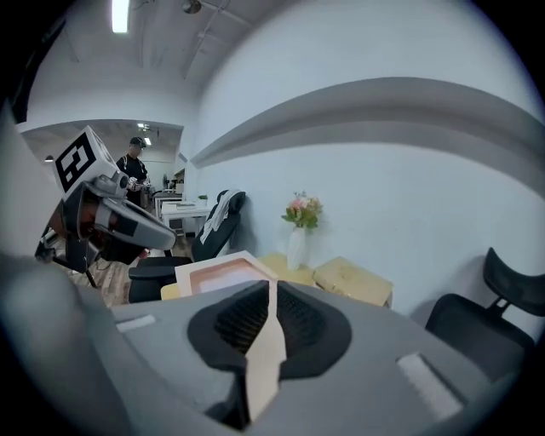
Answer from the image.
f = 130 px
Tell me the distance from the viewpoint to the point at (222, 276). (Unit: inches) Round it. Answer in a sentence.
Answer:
The point at (222, 276) lies at roughly 19 inches from the camera.
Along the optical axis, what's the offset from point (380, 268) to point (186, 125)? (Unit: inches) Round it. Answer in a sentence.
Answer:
Along the viewing axis, point (186, 125) lies beyond point (380, 268) by 59 inches.
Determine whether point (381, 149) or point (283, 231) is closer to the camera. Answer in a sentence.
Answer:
Out of point (381, 149) and point (283, 231), closest to the camera is point (381, 149).
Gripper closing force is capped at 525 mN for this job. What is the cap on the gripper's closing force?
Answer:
525 mN
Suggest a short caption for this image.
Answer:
Gripper holding a wooden utensil
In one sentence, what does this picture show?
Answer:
A wide-angle view from a gripper holding a light wooden utensil in a white-walled room, with flowers, office chairs and a person in dark clothes in the background.
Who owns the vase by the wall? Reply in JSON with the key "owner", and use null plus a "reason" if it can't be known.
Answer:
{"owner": null, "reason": "A photo can't show who owns the vase."}
